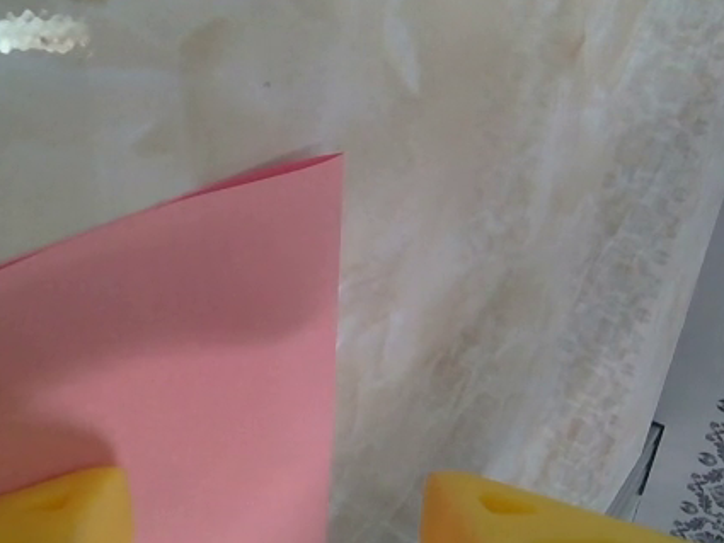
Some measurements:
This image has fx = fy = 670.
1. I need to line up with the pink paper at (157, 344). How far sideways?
17 mm to the left.
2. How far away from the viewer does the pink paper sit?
Approx. 94 mm.
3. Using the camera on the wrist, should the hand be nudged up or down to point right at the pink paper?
Up.
